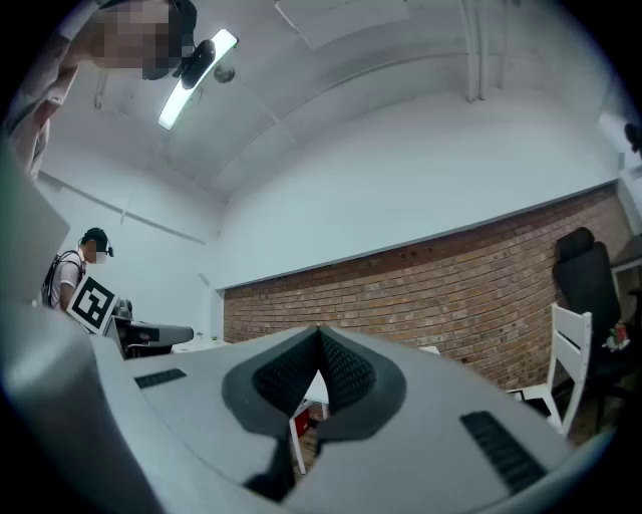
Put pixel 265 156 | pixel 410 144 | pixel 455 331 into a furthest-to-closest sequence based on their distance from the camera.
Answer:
pixel 265 156 → pixel 410 144 → pixel 455 331

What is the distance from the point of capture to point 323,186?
52.33 inches

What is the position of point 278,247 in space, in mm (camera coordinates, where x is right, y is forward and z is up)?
(-421, 1395, 60)

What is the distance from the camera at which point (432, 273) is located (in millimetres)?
851

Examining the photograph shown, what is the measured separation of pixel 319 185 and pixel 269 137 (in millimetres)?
1125

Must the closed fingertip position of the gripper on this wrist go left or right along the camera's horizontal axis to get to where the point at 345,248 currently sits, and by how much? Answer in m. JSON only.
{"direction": "right", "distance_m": 0.167}

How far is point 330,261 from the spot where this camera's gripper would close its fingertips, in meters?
1.001

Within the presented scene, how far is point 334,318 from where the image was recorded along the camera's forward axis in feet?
3.587

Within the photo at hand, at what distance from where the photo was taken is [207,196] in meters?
2.125

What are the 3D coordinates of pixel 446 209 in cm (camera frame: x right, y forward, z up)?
(78.2, 77.7, 28.1)

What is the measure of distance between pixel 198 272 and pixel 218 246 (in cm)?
51.5

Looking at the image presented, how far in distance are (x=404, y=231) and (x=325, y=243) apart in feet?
1.863

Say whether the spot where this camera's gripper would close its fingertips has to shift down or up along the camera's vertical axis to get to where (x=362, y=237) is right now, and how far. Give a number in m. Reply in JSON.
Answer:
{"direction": "up", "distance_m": 0.166}

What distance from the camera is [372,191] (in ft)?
3.508

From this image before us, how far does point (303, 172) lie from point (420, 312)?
1.678 metres

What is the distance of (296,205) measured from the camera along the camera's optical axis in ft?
4.703

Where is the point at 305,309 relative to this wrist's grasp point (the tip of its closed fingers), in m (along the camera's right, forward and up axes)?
(-0.142, 1.131, -0.423)

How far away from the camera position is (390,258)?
101.9 centimetres

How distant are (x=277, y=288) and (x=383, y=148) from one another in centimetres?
165.0

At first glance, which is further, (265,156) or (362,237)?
(265,156)

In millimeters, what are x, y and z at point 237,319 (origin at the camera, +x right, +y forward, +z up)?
(-1063, 1644, -819)

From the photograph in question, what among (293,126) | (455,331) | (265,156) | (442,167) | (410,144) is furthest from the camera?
(265,156)

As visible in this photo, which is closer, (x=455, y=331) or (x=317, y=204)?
(x=455, y=331)

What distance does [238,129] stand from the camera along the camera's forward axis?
1.446m

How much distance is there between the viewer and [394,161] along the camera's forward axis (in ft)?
3.401

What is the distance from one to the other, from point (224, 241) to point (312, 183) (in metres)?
1.591

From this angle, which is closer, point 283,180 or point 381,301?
point 381,301
